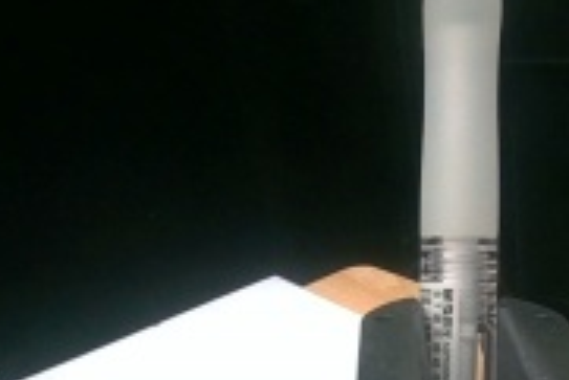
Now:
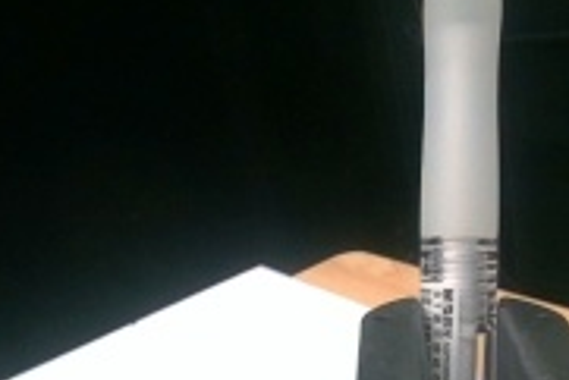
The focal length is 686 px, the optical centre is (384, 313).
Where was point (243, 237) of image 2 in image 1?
[254, 247]
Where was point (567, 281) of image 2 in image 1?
[566, 296]
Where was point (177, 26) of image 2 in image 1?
[201, 35]
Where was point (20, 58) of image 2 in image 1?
[50, 61]
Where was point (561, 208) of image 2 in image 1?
[563, 225]
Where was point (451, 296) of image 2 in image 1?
moved
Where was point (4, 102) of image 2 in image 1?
[34, 103]
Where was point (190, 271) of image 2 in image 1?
[201, 271]
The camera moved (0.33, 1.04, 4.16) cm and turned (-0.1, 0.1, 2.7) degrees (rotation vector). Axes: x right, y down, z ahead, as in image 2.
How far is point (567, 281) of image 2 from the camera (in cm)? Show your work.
Match in image 1: (566, 296)
Lens distortion: small
With the camera's turn undone = (566, 296) rotated by (0.1, -0.1, -2.7) degrees = (564, 286)
Shift in y = 286 - 281 = 5 px, too small to triangulate
Estimated depth ~ 165.3 cm
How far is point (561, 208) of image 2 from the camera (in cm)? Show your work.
Match in image 1: (563, 225)
Lens distortion: small
With the camera's turn undone = (563, 225) rotated by (0.1, -0.1, -2.7) degrees = (557, 216)
Shift in y = 216 - 208 = 8 px, too small to triangulate
Estimated depth ~ 157.8 cm
